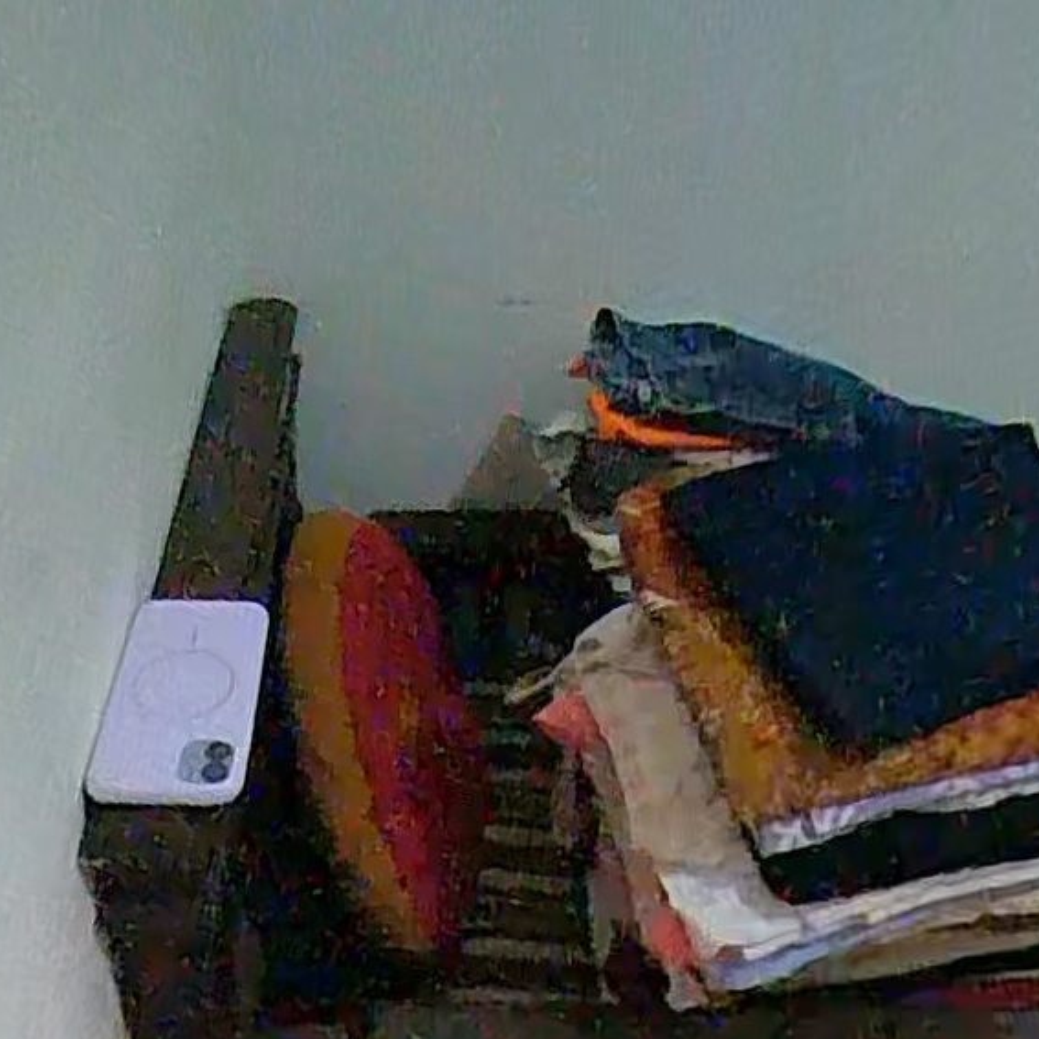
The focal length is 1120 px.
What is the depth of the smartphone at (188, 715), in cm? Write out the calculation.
Opposite edges: (177, 598), (176, 806)
Real span parallel to the image plane ≈ 11.2 cm
Span in pixels = √((177 − 176)² + (806 − 598)²) = 208 px
Distance from the camera = focal length × real span / span in pixels = 1120 × 11.2 / 208 = 60.3 cm
